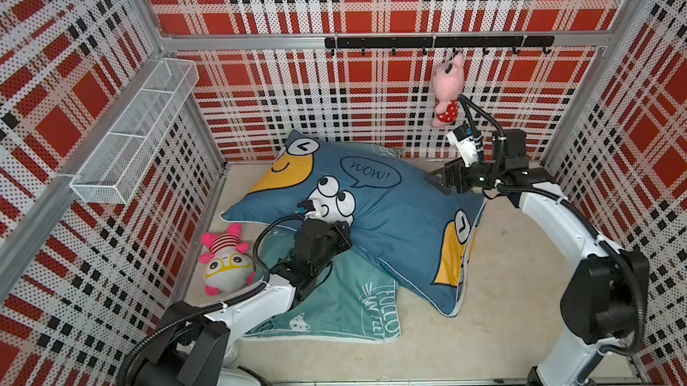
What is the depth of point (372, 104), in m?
1.111
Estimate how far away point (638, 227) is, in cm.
85.7
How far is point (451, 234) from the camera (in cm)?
89.4
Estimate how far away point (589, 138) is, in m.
1.048
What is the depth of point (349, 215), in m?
0.875
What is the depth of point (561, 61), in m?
0.982
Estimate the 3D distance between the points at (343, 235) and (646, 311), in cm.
53.9
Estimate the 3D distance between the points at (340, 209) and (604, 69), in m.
0.826
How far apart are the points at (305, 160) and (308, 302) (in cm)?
40.8
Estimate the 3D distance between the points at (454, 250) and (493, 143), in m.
0.313
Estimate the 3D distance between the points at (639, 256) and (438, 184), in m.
0.400
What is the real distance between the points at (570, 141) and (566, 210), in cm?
71.6
